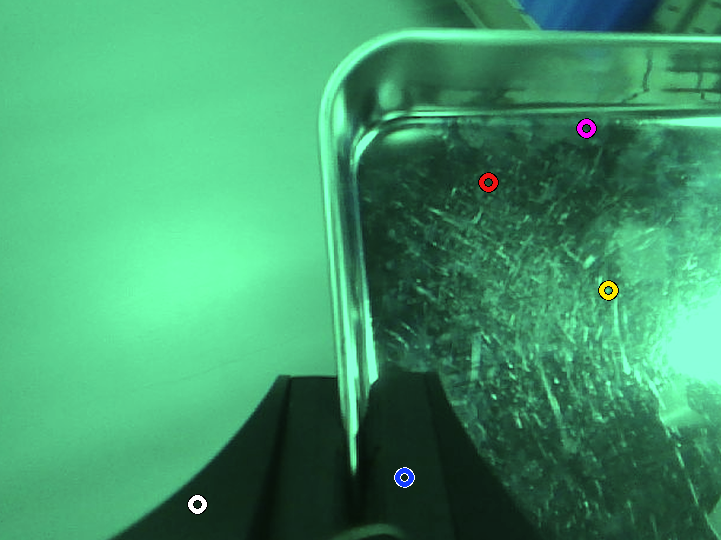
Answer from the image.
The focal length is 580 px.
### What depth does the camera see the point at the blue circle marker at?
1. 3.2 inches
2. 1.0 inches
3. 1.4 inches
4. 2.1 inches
1. 3.2 inches

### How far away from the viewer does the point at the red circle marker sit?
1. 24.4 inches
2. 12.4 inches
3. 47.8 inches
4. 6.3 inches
4. 6.3 inches

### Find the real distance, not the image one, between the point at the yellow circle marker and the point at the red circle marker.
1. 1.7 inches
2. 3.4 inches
1. 1.7 inches

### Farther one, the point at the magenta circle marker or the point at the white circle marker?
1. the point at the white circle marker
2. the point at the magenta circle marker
2. the point at the magenta circle marker

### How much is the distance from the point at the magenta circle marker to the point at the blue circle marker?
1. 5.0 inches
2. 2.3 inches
1. 5.0 inches

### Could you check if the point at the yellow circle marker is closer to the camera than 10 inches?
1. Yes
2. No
1. Yes

